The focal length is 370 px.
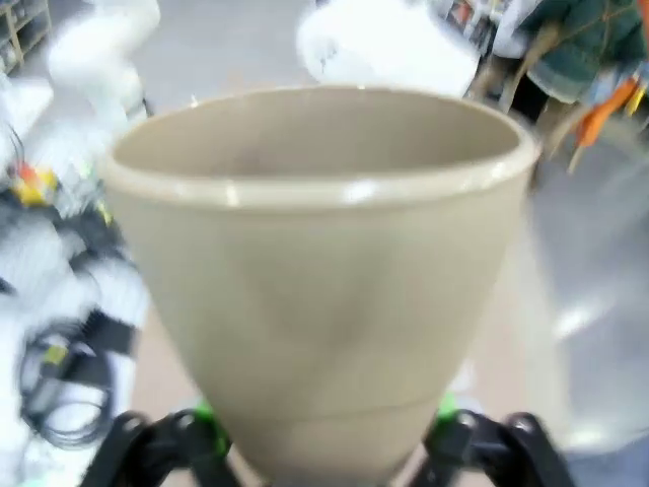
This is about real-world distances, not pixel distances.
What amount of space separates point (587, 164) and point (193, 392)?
3.306m

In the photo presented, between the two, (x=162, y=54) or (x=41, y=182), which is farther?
(x=162, y=54)

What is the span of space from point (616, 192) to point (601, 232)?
29.09 inches

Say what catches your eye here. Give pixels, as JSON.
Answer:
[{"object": "cup", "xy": [325, 285]}]

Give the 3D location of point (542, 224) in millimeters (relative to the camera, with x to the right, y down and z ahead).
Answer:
(1315, -196, 1967)

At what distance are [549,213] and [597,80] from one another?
36.10 inches

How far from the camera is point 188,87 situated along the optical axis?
1951 mm

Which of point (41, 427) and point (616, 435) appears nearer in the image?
point (41, 427)

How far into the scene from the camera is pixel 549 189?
7.091 ft

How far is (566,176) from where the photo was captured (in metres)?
2.304

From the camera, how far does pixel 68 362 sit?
497 mm

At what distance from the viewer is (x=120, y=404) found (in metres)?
0.516

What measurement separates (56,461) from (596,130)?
10.326 ft

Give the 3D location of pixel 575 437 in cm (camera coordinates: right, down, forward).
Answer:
(123.2, 88.9, 135.8)

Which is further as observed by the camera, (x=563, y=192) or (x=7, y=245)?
(x=563, y=192)

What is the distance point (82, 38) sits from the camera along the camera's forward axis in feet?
1.299

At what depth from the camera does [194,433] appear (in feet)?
0.284

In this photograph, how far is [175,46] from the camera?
7.019ft
